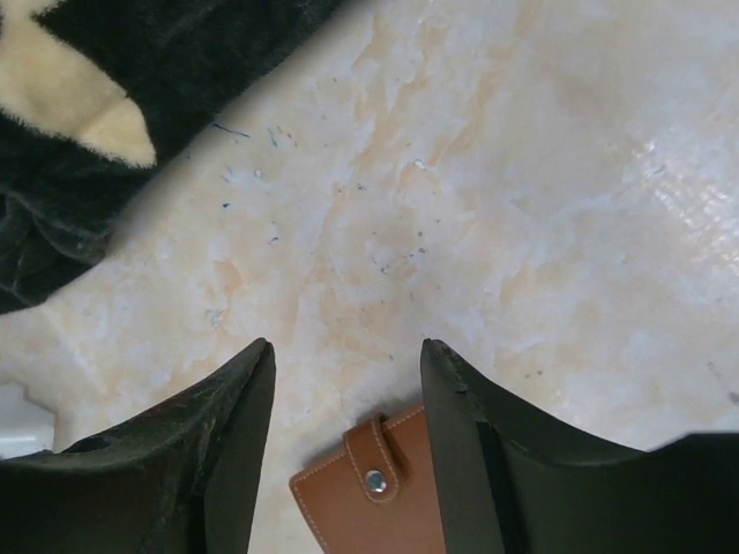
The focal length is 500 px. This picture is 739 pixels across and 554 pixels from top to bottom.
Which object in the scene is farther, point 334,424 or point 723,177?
point 334,424

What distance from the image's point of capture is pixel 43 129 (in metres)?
0.198

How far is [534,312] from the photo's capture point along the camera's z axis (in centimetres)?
22.2

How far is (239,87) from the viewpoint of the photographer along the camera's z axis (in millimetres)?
220

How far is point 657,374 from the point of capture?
8.20 inches

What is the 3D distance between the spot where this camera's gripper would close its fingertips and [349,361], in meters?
0.106

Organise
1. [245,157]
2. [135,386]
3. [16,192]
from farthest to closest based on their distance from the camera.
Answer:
[135,386]
[245,157]
[16,192]

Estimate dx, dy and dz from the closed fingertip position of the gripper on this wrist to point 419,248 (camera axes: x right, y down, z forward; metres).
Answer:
(0.029, -0.035, 0.087)

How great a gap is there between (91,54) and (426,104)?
13.6cm

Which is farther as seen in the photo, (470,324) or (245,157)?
(245,157)

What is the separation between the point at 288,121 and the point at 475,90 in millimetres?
93

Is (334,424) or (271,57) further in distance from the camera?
(334,424)

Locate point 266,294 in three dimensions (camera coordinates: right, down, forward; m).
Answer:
(-0.055, 0.010, 0.264)

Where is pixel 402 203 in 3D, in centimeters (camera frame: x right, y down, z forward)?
(1.5, -3.4, 23.6)

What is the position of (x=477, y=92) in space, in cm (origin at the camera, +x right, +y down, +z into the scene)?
(4.8, -8.1, 22.1)

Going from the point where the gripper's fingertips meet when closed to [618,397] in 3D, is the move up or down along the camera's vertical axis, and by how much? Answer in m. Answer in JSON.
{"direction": "down", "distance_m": 0.030}

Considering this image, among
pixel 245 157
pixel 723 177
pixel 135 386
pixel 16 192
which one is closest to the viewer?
pixel 723 177

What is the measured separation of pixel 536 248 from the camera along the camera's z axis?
0.219 m

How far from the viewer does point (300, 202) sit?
25.3 centimetres

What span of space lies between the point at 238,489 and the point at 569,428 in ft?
0.219

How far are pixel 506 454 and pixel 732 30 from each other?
8.05 inches

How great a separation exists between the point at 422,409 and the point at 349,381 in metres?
0.043

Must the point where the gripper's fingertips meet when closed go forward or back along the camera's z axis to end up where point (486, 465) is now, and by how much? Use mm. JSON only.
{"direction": "back", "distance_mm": 69}

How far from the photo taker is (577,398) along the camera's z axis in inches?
8.62

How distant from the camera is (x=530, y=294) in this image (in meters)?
0.222

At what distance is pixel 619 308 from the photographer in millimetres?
211

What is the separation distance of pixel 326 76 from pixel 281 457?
0.200 metres
